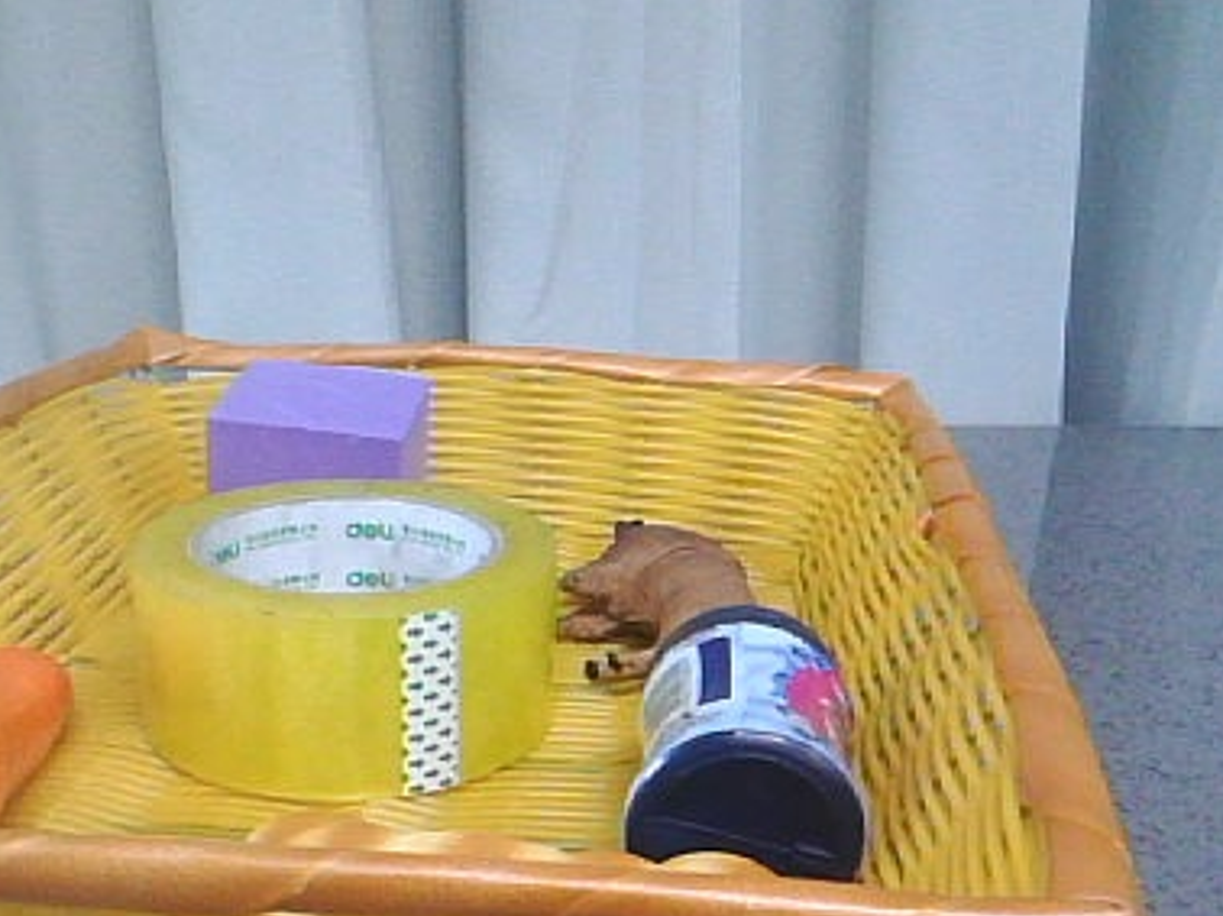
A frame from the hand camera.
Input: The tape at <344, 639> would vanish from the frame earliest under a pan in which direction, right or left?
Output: right
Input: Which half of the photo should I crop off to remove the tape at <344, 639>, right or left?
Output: left
